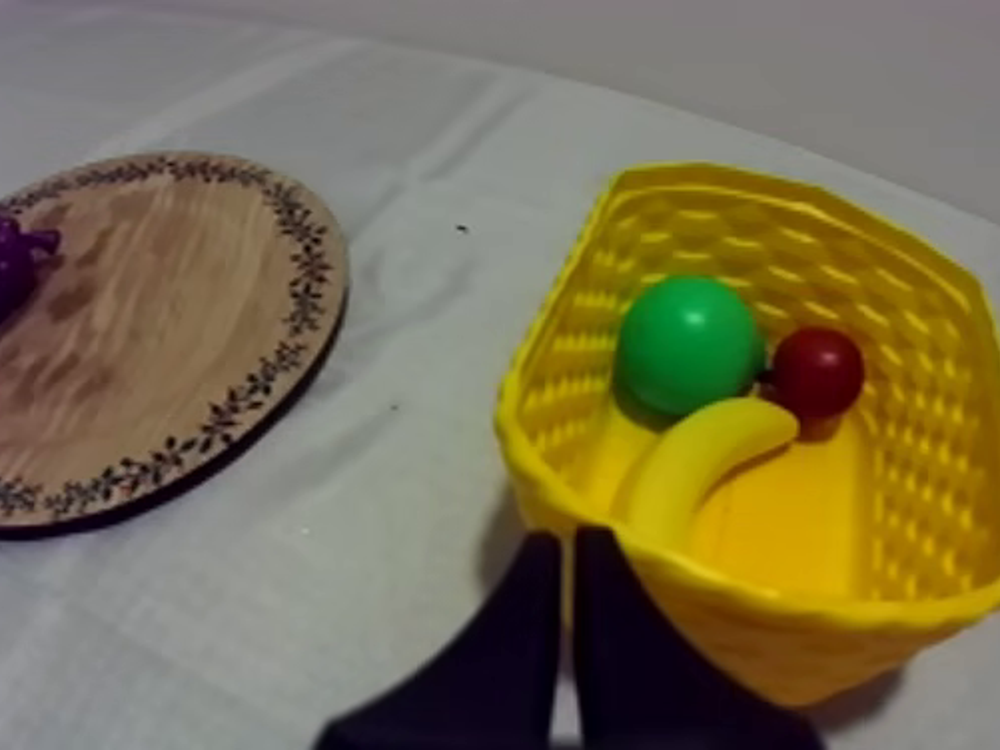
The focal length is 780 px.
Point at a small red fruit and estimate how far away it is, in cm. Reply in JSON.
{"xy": [817, 360], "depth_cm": 36.0}
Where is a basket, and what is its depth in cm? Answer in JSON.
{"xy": [909, 559], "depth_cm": 29.7}
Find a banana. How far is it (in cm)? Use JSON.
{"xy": [737, 427], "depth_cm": 34.2}
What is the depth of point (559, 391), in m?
0.295
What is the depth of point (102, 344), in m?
0.348
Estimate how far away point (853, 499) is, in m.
0.354
